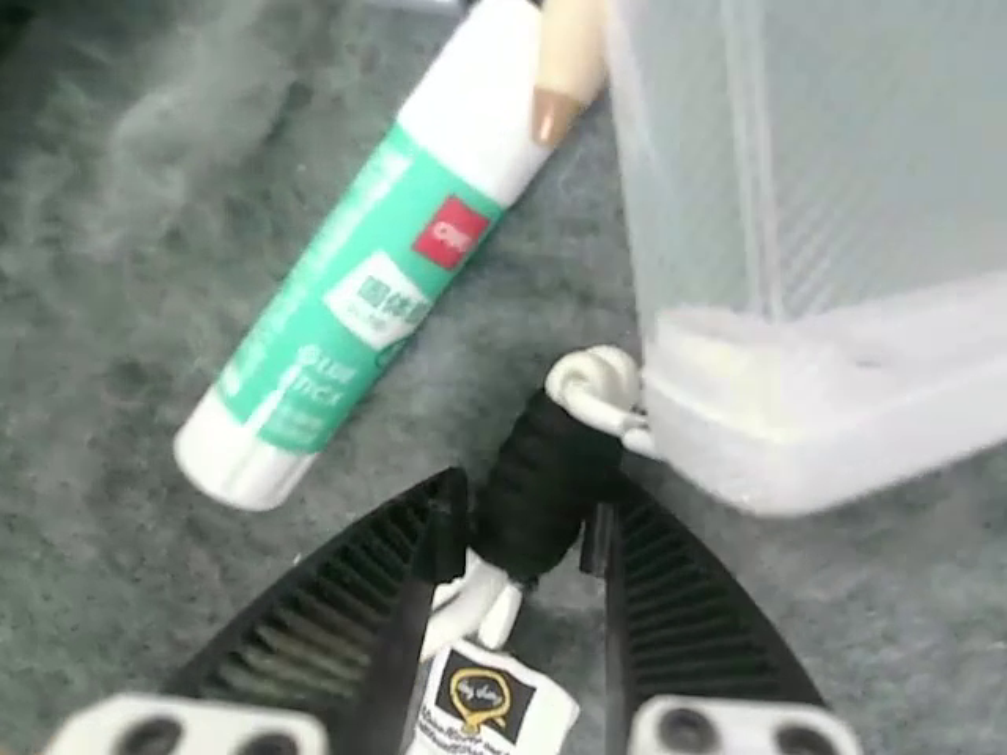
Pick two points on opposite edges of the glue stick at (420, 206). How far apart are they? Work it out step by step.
Real span ≈ 9.8 cm
Opposite edges: (215, 498), (537, 42)
Apparent span = √((537 - 215)² + (498 - 42)²) = 558 px
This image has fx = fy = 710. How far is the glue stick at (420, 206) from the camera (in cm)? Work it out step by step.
Depth = focal length · real span / apparent span = 710 · 9.8 / 558 = 12.5 cm
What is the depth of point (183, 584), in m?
0.16
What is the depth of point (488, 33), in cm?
11.4
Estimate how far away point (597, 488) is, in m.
0.12
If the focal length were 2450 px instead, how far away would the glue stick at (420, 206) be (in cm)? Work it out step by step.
Depth = focal length · real span / apparent span = 2450 · 9.8 / 558 = 43.0 cm
